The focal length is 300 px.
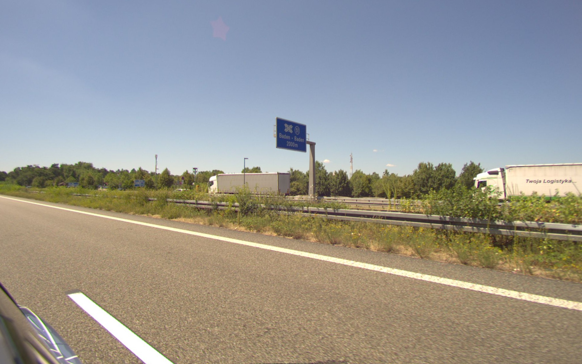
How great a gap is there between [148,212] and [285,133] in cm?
1802

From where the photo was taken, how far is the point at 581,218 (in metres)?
5.48

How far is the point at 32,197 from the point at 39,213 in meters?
24.1

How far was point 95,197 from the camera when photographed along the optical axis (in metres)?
23.2

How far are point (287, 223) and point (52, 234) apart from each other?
7.28 meters

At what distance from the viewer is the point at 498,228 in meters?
6.16

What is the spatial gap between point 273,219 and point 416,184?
3800 cm

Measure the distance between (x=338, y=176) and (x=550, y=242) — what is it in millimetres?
45591

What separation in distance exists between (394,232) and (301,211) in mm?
2958

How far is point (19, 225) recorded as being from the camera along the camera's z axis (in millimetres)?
11523

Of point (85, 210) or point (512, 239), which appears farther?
point (85, 210)

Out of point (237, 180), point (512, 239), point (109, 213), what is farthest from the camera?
point (237, 180)

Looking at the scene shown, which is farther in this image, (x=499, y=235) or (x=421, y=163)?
(x=421, y=163)

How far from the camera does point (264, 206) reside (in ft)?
35.1

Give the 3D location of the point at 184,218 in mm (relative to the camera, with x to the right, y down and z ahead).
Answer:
(-4345, 1566, 12906)

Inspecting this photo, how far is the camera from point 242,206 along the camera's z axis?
37.4 ft

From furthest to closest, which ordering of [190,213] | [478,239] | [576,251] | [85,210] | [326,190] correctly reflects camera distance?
[326,190]
[85,210]
[190,213]
[478,239]
[576,251]

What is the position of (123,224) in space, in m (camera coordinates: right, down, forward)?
(-6.36, 1.63, 11.83)

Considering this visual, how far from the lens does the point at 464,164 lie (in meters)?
38.0

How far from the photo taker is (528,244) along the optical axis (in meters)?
6.12

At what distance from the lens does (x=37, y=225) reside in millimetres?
11353

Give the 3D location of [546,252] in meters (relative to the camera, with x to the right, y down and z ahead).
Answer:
(4.63, 1.24, 5.38)

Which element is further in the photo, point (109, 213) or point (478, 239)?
point (109, 213)
